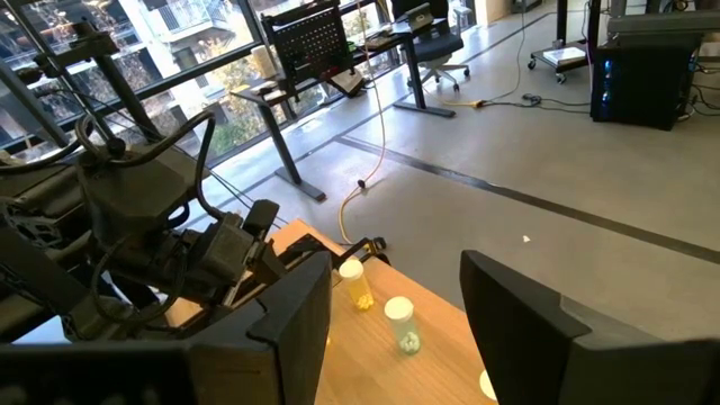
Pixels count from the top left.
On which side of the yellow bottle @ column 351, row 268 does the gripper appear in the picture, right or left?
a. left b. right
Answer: b
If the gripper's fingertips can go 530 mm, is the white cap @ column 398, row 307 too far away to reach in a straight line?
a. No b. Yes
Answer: a
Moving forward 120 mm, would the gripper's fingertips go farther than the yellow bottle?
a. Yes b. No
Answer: b
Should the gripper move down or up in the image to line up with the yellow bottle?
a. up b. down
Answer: b
